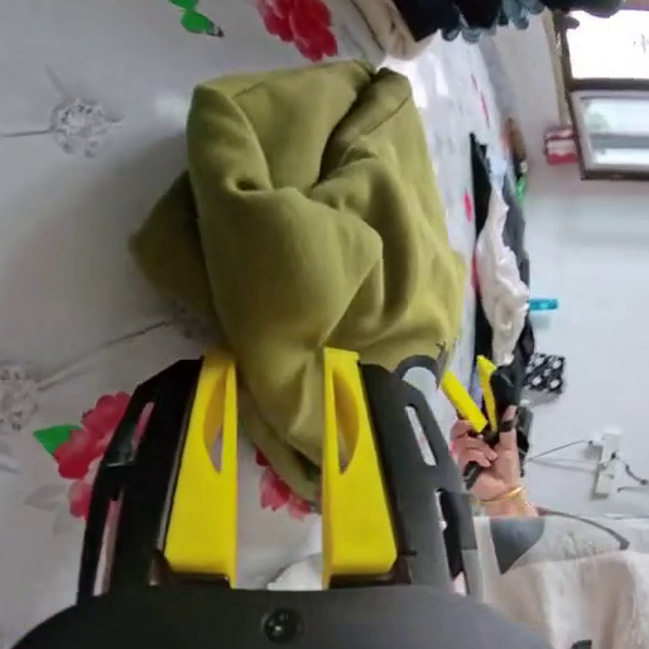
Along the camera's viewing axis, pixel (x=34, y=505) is 14 cm out.
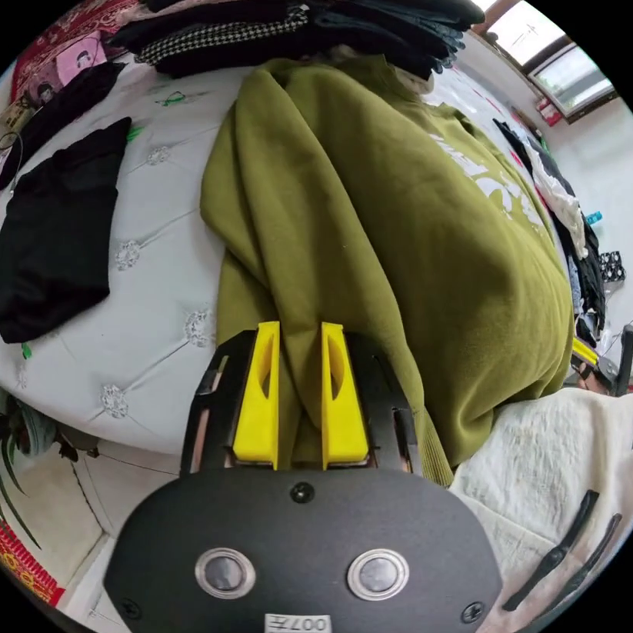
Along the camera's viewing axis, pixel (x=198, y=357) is 20 cm out.
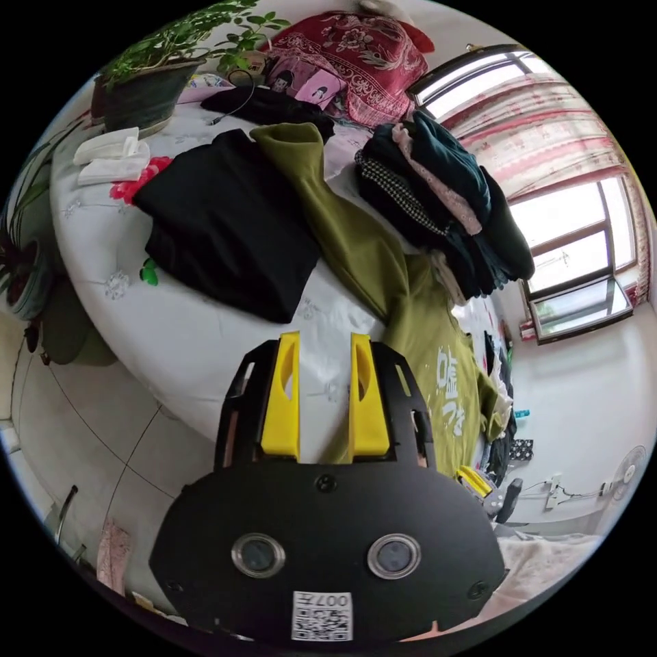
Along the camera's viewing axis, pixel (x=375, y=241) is 45 cm out.
